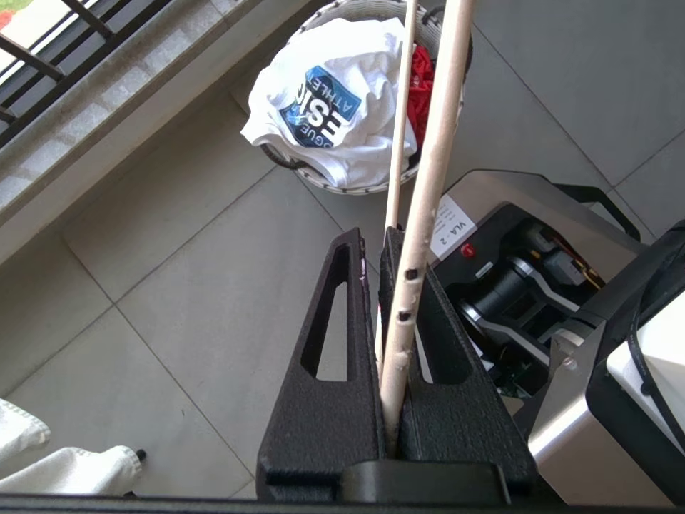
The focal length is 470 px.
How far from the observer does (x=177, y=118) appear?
1.159 metres

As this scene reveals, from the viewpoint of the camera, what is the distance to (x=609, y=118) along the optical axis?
1.196 metres

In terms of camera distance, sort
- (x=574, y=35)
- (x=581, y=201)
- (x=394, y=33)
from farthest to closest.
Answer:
(x=574, y=35) > (x=581, y=201) > (x=394, y=33)

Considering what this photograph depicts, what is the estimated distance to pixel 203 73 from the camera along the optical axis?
107.1 cm

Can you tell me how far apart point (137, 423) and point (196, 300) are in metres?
0.378

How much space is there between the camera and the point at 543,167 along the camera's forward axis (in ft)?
3.936

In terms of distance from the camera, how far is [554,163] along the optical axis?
1.201m

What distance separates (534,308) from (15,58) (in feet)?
3.747

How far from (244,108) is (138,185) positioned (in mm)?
341

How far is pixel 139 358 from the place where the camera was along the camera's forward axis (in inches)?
48.44

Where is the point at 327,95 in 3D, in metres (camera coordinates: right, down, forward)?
(-0.027, -0.273, 0.791)

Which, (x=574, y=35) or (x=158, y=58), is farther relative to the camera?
(x=574, y=35)

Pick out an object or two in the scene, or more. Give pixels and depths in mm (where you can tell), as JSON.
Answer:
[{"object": "red cloth", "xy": [422, 92]}, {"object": "white T-shirt", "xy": [331, 100], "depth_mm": 792}, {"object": "basket", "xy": [310, 172], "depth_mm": 890}]

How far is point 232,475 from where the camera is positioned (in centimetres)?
124.9

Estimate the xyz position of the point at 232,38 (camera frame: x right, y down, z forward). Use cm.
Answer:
(-24.5, -48.4, 103.1)

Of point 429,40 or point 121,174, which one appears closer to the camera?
point 429,40

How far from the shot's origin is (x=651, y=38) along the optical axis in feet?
3.894

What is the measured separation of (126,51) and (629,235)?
44.30 inches
